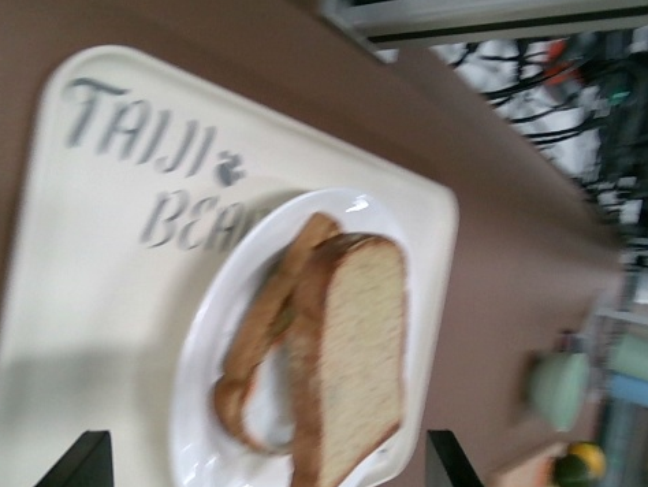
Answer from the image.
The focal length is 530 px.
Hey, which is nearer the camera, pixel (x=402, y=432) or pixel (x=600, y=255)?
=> pixel (x=402, y=432)
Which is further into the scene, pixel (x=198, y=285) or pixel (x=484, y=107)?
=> pixel (x=484, y=107)
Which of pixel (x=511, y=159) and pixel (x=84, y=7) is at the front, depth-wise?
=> pixel (x=84, y=7)
